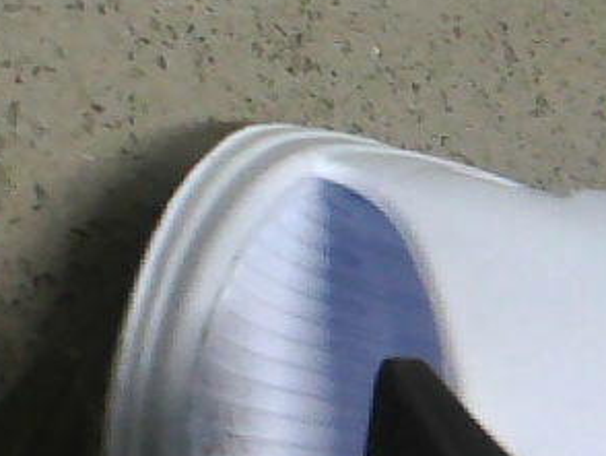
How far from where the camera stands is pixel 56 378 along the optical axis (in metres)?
0.103

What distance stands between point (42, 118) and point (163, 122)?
0.025m

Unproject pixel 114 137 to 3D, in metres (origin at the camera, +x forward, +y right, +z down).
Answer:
(0.172, -0.032, -0.015)

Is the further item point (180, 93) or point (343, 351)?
point (180, 93)

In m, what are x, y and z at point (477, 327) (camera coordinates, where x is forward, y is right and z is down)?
(0.159, 0.026, 0.015)

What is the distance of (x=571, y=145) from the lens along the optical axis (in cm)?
27.9

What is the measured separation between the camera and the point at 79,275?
16.2cm

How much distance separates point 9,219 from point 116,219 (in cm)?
2.0

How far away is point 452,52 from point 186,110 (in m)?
0.089

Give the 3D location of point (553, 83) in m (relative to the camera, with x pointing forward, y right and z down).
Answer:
(0.280, 0.068, -0.039)

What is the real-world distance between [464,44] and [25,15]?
0.125m

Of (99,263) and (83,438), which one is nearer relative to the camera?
(83,438)

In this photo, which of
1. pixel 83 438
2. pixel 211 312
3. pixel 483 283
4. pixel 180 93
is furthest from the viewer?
pixel 180 93

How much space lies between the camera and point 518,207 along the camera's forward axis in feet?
0.593

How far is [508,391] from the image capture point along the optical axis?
158 mm

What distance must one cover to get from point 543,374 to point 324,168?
0.152ft

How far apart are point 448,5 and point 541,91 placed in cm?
4.0

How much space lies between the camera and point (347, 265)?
16.4 centimetres

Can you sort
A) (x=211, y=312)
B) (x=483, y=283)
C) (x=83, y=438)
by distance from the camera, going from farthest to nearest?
(x=483, y=283)
(x=211, y=312)
(x=83, y=438)

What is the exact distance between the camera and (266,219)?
0.155 metres

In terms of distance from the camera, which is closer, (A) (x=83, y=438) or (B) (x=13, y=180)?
(A) (x=83, y=438)

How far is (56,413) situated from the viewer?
96mm

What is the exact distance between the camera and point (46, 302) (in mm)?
156
